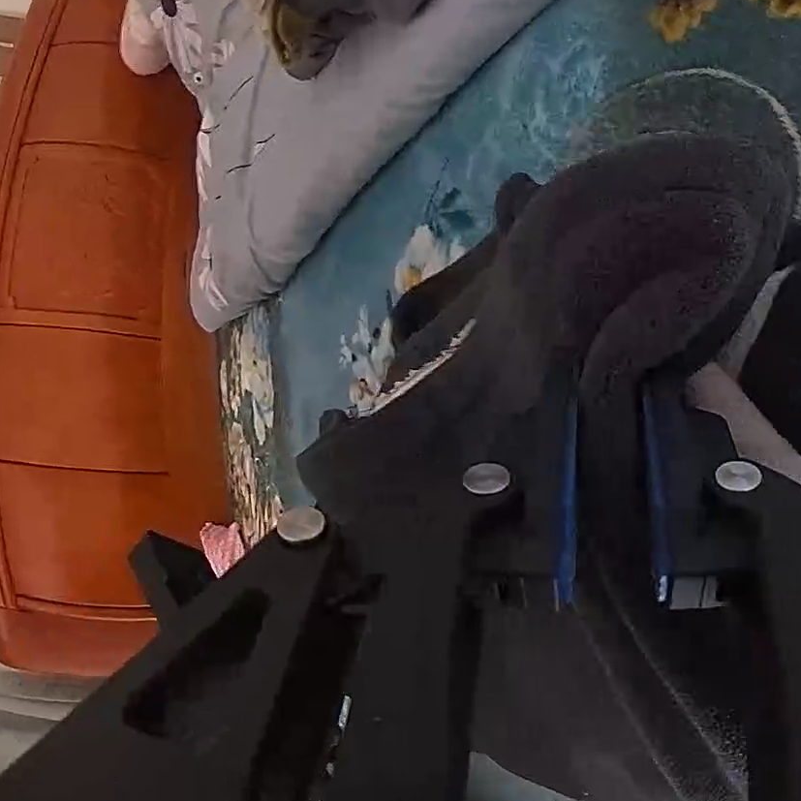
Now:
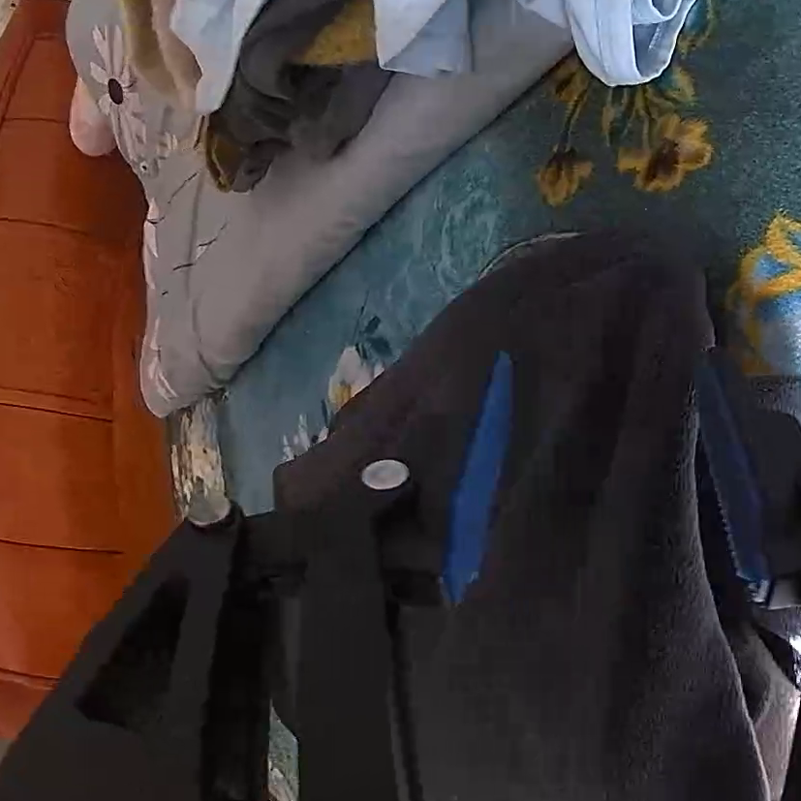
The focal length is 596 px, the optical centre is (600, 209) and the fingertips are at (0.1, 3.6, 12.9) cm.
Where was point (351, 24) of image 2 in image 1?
out of view
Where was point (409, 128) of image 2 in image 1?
out of view
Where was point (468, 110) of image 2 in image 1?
out of view
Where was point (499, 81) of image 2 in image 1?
out of view
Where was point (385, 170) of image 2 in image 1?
[474, 22]
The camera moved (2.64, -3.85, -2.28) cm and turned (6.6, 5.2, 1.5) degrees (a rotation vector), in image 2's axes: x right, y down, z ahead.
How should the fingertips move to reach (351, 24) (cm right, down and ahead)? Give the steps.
In image 1: out of view, so can't triangulate
Depth ≈ 25.6 cm
Right of the camera ≈ -11.9 cm
Down from the camera ≈ -8.8 cm
Offset = (right, down, depth) - fingertips = (-11.9, -8.8, 25.6) - (0.1, 3.6, 12.9) = (-12.0, -12.4, 12.7) cm
If I closed now, would that point be between the fingertips? no
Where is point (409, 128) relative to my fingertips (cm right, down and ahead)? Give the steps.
In image 1: out of view, so can't triangulate
Depth ≈ 30.1 cm
Right of the camera ≈ -10.1 cm
Down from the camera ≈ -4.3 cm
Offset = (right, down, depth) - fingertips = (-10.1, -4.3, 30.1) - (0.1, 3.6, 12.9) = (-10.2, -7.9, 17.2) cm
If I closed now, would that point be between the fingertips? no
